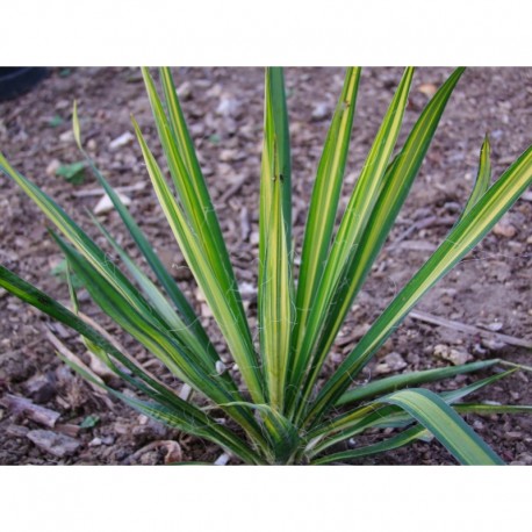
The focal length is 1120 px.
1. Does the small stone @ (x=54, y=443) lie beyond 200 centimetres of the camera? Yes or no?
no
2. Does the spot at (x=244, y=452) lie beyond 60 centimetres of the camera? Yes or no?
yes
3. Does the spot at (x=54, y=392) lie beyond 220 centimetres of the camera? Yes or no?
no
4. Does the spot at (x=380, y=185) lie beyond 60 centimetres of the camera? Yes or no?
yes
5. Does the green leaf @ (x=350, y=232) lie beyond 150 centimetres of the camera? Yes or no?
no
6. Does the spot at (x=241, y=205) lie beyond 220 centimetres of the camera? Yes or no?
no
